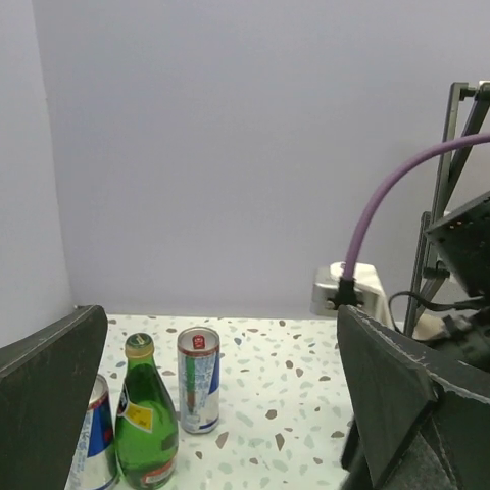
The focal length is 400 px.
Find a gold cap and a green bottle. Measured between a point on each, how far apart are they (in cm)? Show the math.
Gold cap: pixel (139, 346), depth ≈ 38.8 cm
Green bottle: pixel (146, 421), depth ≈ 40.2 cm
Difference in the image plane ≈ 8.0 cm
Depth difference = 40.2 - 38.8 = 1.4 cm
Straight-line distance = √(difference in the image plane² + depth difference²) = √(8.0² + 1.4²) = 8.1 cm
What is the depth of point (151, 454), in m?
0.416
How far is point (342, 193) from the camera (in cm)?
71.1
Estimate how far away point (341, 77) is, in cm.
63.7
